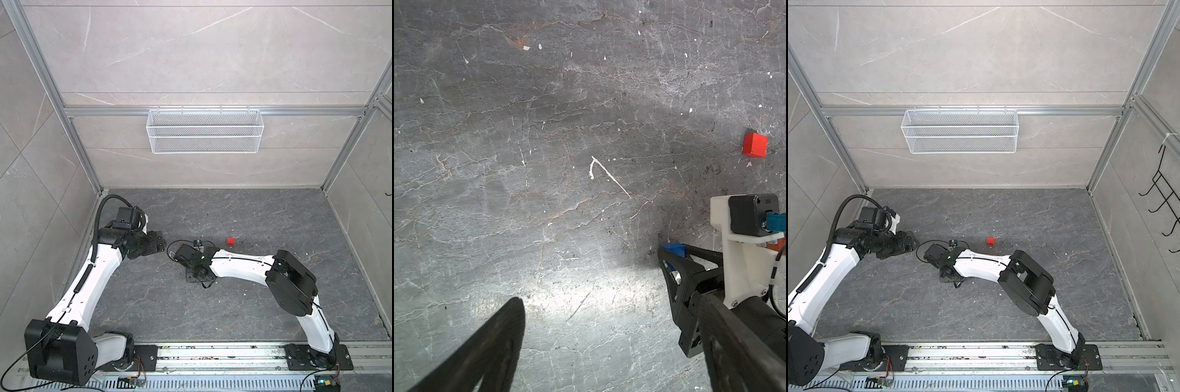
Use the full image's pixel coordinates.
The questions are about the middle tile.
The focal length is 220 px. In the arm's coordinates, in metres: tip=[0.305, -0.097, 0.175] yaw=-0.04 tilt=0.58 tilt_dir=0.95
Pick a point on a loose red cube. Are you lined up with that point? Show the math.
Loose red cube: pixel (754, 145)
Spot straight below the gripper: (561, 235)
Gap right in the image ≈ 0.282 m
Gap up in the image ≈ 0.106 m
Image right, in the arm's axes = (cos(yaw), sin(yaw)) = (cos(-0.04), sin(-0.04)) = (0.999, -0.040)
Image up, in the arm's axes = (-sin(yaw), cos(yaw)) = (0.040, 0.999)
Move = gap right * image right + gap up * image up = 0.282 * (0.999, -0.040) + 0.106 * (0.040, 0.999) = (0.286, 0.095) m
New position = tip + move = (0.305, -0.097) + (0.286, 0.095) = (0.591, -0.002) m
Distance to move = sqrt(0.286^2 + 0.095^2) = 0.301 m
Lined up (within 0.02 m)? 0.301 >= 0.02, so no
